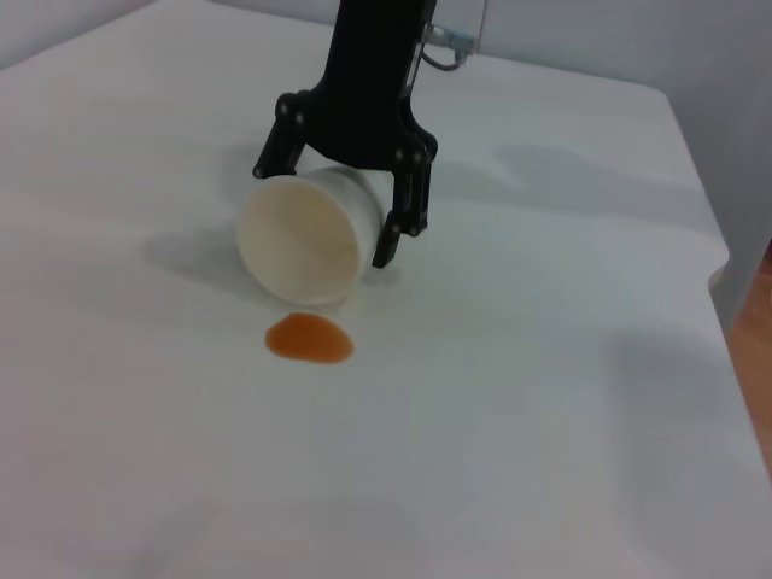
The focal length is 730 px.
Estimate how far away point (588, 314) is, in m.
0.433
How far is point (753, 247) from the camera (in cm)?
89.2
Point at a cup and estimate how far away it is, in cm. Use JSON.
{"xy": [303, 241], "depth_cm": 39.8}
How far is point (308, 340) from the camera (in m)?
0.376
